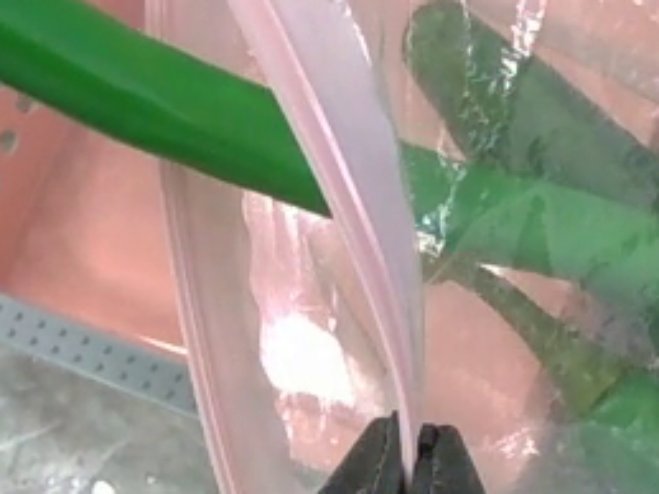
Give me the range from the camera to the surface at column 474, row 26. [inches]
Around 7 inches.
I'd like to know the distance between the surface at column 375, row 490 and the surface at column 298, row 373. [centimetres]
Around 6 centimetres.
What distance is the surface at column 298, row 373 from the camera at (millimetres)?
Around 173 millimetres.
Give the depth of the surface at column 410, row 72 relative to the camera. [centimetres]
Around 17 centimetres.
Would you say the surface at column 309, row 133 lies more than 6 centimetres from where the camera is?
Yep.
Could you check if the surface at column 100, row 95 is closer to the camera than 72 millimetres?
Nope.
